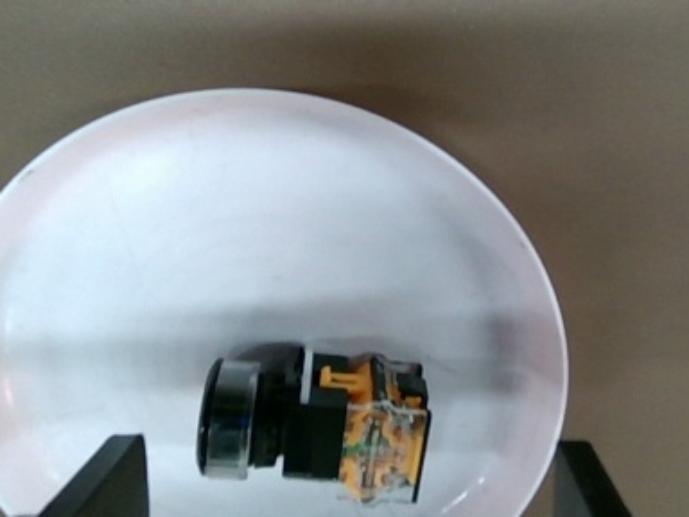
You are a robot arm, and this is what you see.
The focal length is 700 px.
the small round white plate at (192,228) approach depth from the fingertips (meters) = 0.052
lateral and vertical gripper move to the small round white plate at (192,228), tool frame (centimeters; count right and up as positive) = -5.2, 4.7
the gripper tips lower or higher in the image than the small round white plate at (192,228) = lower
